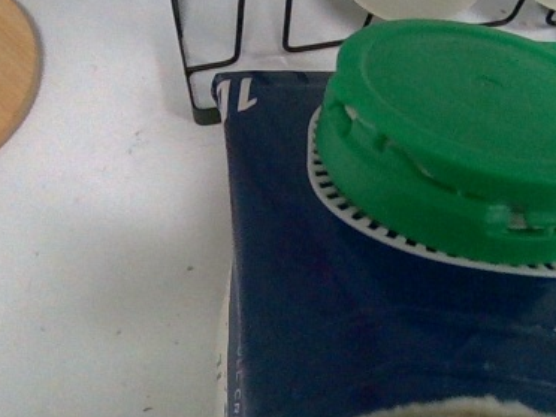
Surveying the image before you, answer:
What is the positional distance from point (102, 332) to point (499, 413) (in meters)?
0.202

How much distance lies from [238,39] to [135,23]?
0.057 metres

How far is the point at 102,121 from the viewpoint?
0.286 metres

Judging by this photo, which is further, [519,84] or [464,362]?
[519,84]

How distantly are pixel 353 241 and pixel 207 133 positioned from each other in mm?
210

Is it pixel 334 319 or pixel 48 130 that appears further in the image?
pixel 48 130

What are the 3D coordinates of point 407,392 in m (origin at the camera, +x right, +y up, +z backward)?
(0.016, -0.022, -0.074)

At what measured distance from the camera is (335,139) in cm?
9.2

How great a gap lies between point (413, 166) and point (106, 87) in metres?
0.239

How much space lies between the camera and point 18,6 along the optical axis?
0.296 m

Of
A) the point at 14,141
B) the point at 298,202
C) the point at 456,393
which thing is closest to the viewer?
the point at 456,393

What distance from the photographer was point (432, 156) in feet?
0.270

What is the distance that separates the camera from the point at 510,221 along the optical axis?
0.280 feet

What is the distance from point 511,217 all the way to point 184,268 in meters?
0.191

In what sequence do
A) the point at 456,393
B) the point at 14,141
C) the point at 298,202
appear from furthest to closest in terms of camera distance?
the point at 14,141 > the point at 298,202 > the point at 456,393

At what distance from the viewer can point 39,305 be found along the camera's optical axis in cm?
24.9

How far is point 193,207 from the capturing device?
272 mm

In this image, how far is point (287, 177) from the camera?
9.6 cm

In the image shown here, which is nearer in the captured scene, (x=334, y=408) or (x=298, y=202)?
(x=334, y=408)

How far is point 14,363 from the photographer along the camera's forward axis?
0.239 meters

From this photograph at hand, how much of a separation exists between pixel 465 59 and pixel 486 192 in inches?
1.14

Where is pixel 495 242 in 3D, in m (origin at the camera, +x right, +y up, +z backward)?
(0.031, -0.005, -0.085)

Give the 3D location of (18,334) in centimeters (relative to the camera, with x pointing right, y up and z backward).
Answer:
(-10.3, -4.9, -24.4)
